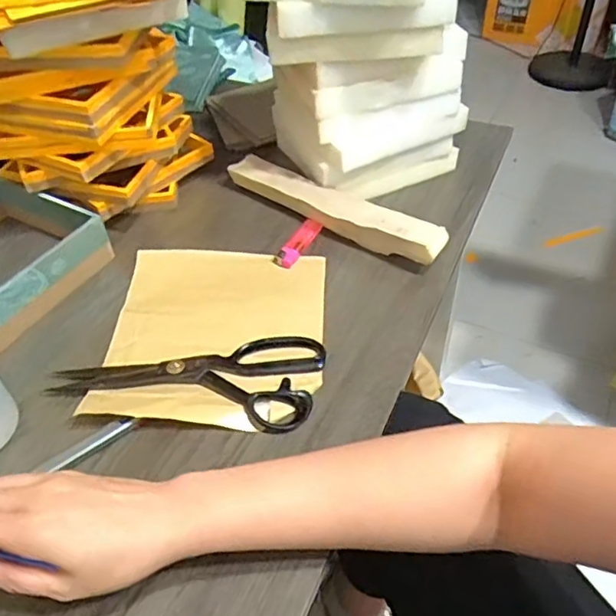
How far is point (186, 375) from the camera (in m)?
0.528
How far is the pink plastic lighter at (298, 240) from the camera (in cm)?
65.4
